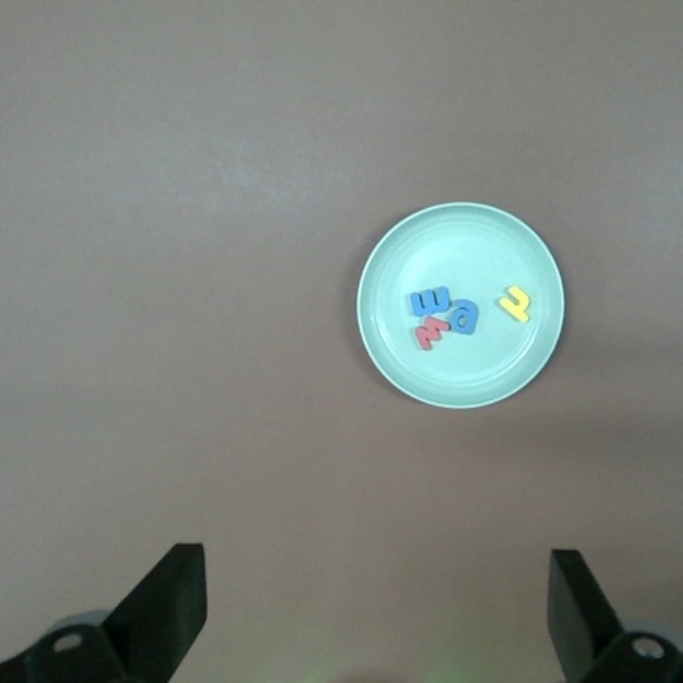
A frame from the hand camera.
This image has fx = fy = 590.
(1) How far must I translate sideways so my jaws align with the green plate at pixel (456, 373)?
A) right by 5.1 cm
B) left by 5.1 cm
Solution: A
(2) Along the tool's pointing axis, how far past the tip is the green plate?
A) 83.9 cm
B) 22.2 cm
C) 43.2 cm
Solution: C
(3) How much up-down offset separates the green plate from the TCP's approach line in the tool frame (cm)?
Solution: Up by 0.7 cm
